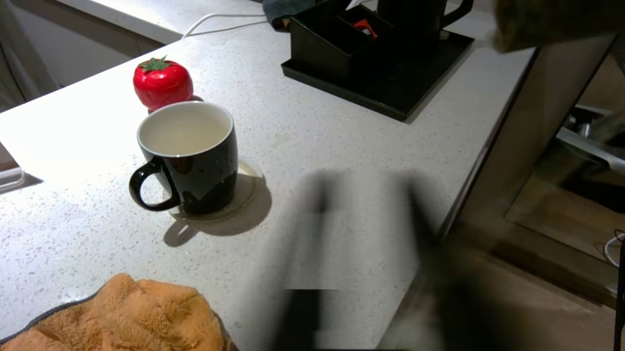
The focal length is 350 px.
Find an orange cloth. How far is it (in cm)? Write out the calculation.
Position in the image: (115, 335)
Edge pixels: (18, 333), (222, 324)
Size in pixels = √((222 − 18)² + (333 − 324)²) = 204 px
Physical size ≈ 16.7 cm
Distance from the camera = focal length × physical size / size in pixels = 350 × 16.7 / 204 = 28.7 cm
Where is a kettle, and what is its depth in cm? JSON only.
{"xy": [417, 22], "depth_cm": 65.6}
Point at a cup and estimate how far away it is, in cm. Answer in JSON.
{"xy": [188, 157], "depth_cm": 32.9}
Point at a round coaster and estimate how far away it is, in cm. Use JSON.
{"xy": [244, 186], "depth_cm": 43.5}
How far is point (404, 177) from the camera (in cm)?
47.0
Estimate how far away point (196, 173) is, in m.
0.347
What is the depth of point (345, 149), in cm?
49.8
